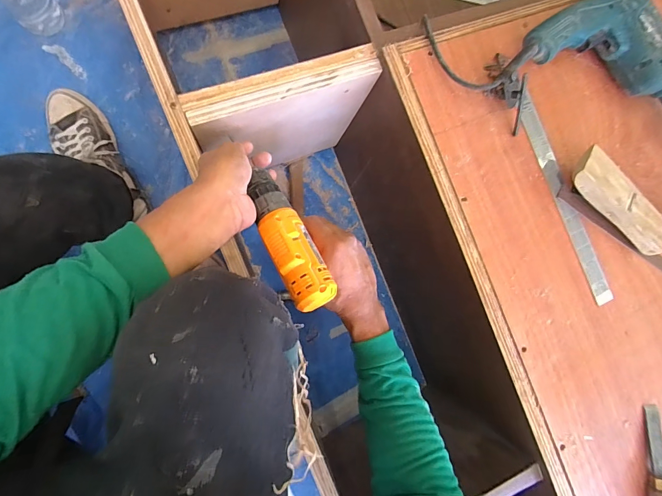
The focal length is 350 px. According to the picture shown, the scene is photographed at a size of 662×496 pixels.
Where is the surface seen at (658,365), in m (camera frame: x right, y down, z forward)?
(0.464, 0.166, 0.504)

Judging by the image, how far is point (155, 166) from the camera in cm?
69.7

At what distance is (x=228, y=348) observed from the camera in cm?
24.4

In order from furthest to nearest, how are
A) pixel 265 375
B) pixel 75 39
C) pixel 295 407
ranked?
1. pixel 75 39
2. pixel 295 407
3. pixel 265 375

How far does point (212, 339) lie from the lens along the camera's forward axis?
24.0cm

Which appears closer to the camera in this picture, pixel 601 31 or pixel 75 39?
pixel 601 31

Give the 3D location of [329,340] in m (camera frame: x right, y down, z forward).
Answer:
(-0.004, 0.199, 0.759)

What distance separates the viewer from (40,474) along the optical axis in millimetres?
310

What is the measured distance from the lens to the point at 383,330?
44.2 cm

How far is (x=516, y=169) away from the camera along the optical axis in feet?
1.594

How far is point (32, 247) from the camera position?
438mm

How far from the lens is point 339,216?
777 millimetres

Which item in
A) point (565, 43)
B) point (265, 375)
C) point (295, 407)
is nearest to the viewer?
point (265, 375)

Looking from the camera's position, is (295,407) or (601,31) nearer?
(295,407)

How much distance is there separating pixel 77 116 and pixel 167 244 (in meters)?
0.509

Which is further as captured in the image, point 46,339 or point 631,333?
point 631,333

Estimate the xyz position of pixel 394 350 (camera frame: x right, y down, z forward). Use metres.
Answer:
(0.079, 0.127, 0.439)

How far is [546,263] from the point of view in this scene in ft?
1.593

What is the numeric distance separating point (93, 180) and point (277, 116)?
0.317 metres

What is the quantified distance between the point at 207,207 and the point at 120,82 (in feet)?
1.750

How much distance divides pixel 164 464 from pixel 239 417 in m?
0.060

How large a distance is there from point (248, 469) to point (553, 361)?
0.417 m

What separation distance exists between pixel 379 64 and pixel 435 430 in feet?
1.531
